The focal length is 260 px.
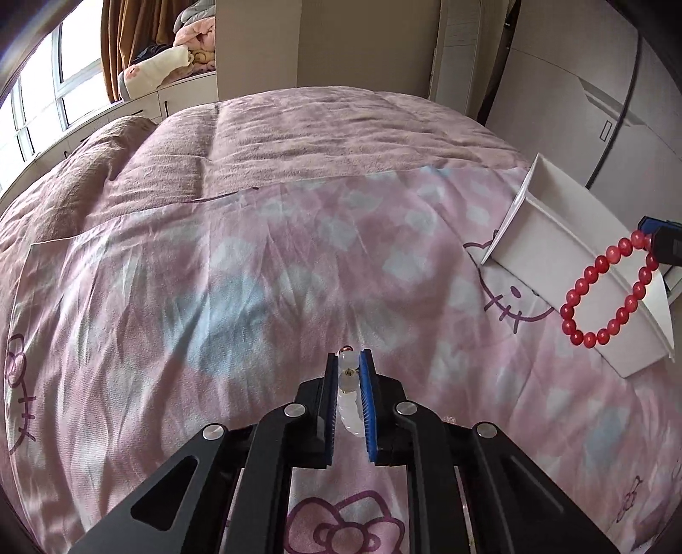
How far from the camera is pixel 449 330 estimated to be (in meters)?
0.214

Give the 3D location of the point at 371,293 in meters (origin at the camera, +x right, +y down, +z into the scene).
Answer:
(0.023, 0.000, 0.213)

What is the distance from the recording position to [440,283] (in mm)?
234

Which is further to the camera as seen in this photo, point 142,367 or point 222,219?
point 222,219

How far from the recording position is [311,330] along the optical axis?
0.617 feet

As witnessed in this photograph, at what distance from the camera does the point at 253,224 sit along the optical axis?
0.235m

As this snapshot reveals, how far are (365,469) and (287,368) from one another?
3.41 inches

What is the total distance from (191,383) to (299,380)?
0.247 feet

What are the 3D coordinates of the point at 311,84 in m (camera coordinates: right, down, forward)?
(-0.166, -1.074, 1.013)

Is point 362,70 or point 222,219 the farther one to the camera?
point 362,70

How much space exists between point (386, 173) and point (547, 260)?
0.759ft

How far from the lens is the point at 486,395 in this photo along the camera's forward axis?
0.189 meters

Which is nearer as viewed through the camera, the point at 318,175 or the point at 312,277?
the point at 312,277

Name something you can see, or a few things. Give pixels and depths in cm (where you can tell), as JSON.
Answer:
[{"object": "white bead bracelet", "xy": [351, 405]}, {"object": "white tray", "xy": [541, 239], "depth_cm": 20.2}, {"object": "bed", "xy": [341, 128], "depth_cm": 41.5}]

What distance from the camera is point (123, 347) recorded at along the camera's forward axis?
0.465ft

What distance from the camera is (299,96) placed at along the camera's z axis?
0.529 metres

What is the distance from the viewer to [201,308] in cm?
18.0

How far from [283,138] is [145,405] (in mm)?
421
